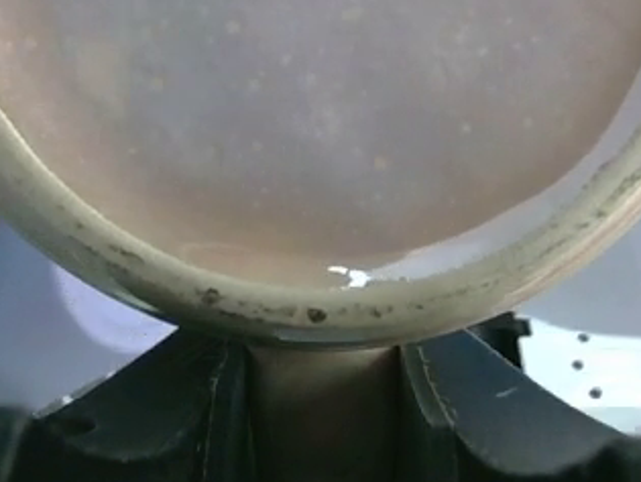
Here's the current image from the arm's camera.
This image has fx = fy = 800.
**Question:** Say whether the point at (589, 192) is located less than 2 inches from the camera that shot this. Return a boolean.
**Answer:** false

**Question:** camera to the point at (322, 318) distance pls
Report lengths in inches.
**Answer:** approx. 3.5 inches

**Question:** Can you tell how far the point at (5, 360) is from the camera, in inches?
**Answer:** approx. 11.1 inches

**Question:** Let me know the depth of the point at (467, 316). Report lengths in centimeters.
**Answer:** approx. 8.9 centimeters

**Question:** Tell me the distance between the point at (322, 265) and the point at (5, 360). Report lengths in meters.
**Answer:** approx. 0.224 meters

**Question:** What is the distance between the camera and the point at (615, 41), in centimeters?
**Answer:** approx. 8.4 centimeters

